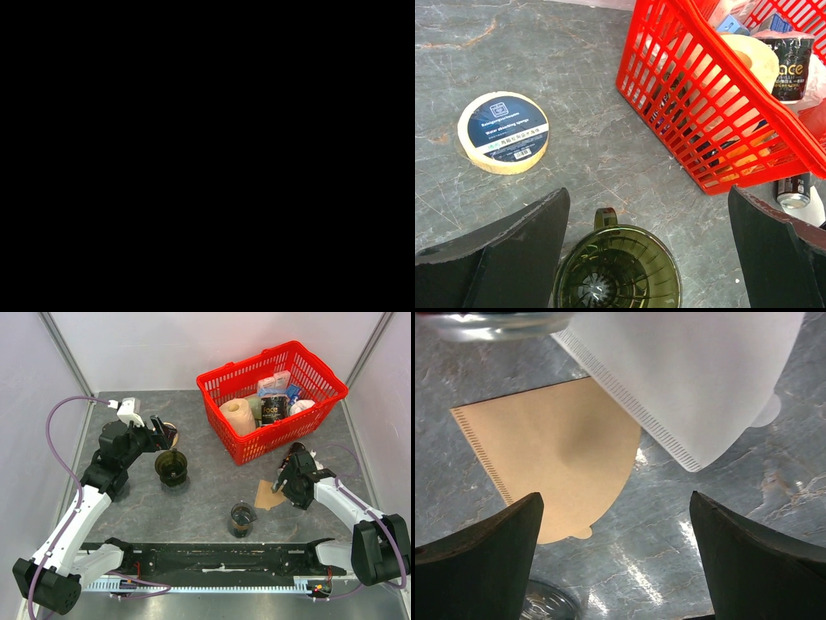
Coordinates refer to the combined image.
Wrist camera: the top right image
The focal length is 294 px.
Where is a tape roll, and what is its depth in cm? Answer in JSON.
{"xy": [503, 131], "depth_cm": 37.0}
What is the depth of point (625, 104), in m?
0.510
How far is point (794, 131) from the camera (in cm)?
28.8
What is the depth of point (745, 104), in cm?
31.9
